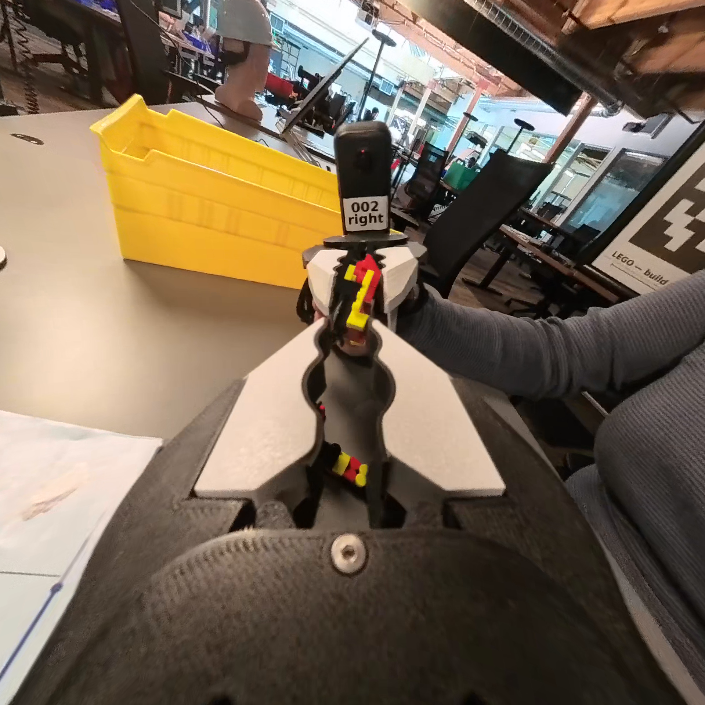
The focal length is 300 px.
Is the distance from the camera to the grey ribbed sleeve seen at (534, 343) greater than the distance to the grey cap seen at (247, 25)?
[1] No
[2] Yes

1

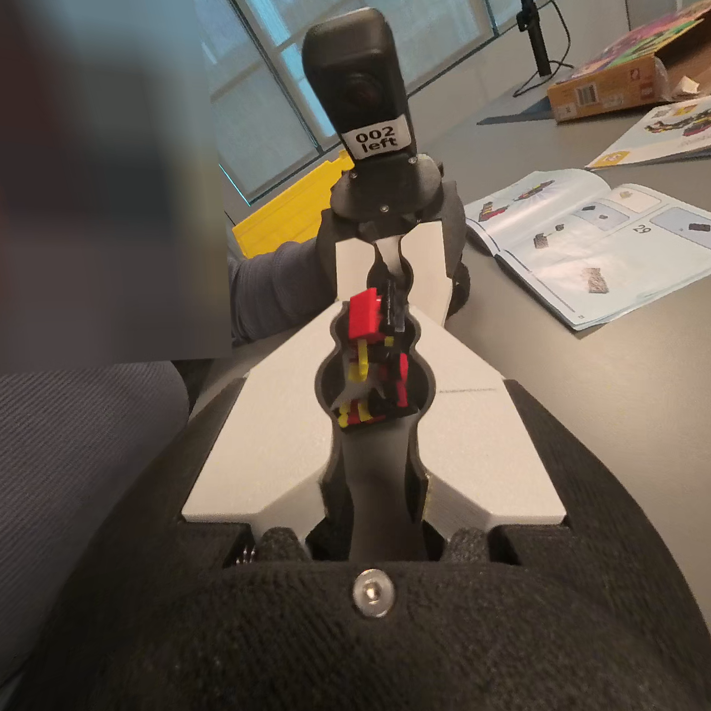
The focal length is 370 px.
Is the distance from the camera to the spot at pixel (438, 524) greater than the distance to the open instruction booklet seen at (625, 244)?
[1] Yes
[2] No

2

